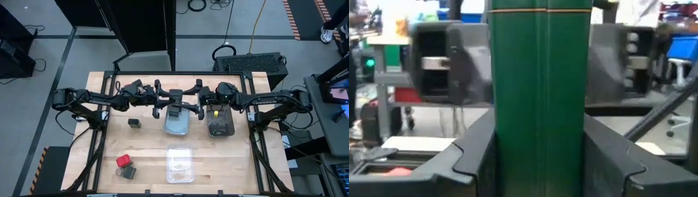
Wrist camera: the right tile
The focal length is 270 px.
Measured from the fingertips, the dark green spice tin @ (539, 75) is 37 millimetres away.
